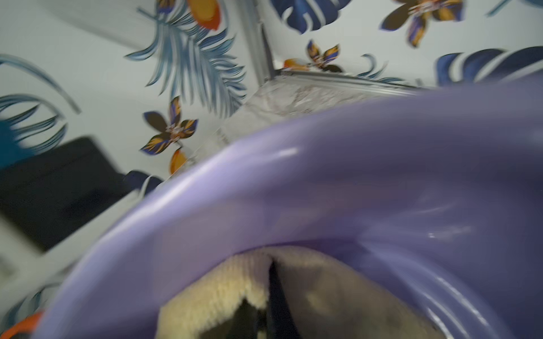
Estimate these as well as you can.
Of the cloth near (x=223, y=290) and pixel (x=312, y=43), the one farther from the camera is pixel (x=312, y=43).
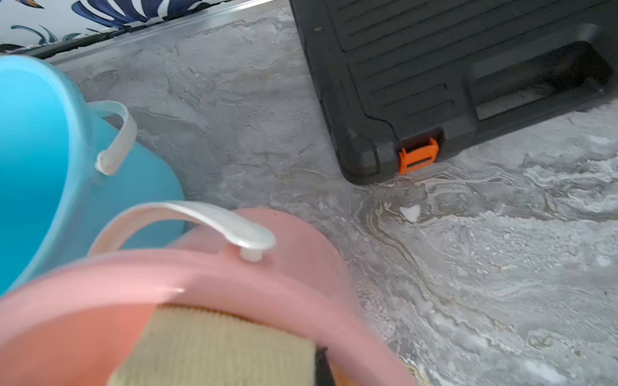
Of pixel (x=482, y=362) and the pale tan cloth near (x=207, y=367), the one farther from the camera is pixel (x=482, y=362).
